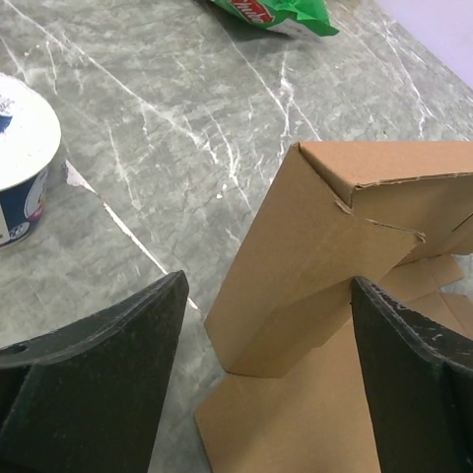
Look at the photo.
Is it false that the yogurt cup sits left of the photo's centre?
No.
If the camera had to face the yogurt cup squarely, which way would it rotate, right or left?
Left.
